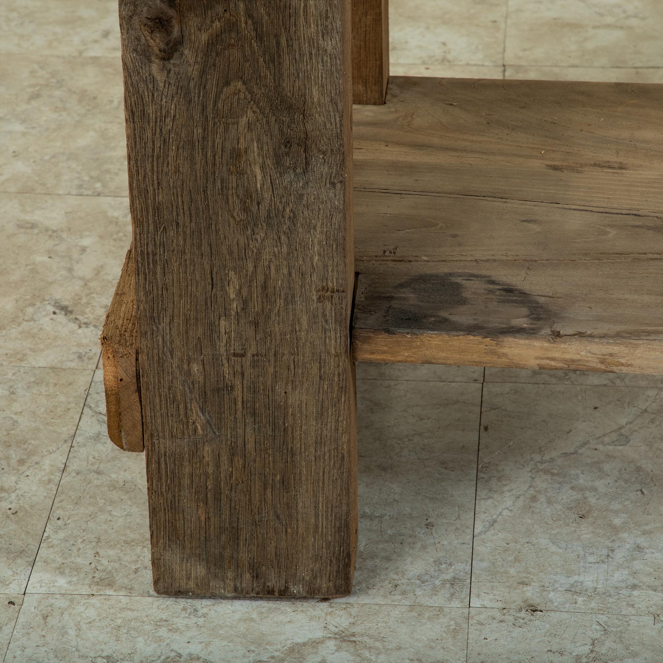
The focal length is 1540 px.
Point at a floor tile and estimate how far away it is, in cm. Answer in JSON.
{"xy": [415, 491], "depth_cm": 113.4}
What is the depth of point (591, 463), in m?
1.155
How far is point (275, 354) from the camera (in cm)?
97.6
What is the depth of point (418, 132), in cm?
117.5
